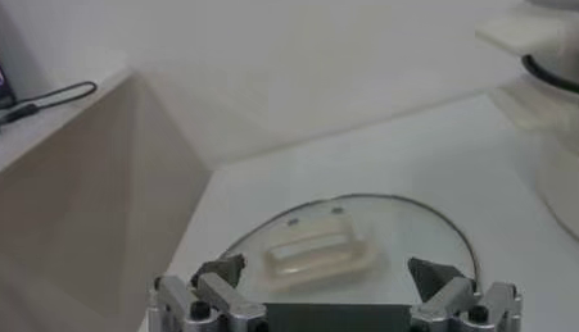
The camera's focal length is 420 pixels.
**How far into the scene is the point at (175, 4), counting from the camera, in cm? Use a full sentence.**
From where the picture was taken, the point at (175, 4) is about 61.1 cm away.

**Tell me: the point at (16, 178) or the point at (136, 14), which is nearer the camera? Use a full sentence.**
Of the point at (16, 178) and the point at (136, 14), the one in front from the camera's view is the point at (136, 14).

**If I drew a straight line from the point at (131, 108) to the point at (175, 4), how long would it be, in cm? Reply in plain English.**
Straight-line distance, the point at (131, 108) to the point at (175, 4): 18.6 cm.

**how far apart the point at (315, 135) and the point at (365, 1)
Answer in cm. Use a full sentence.**
Between the point at (315, 135) and the point at (365, 1), the distance is 21.7 cm.

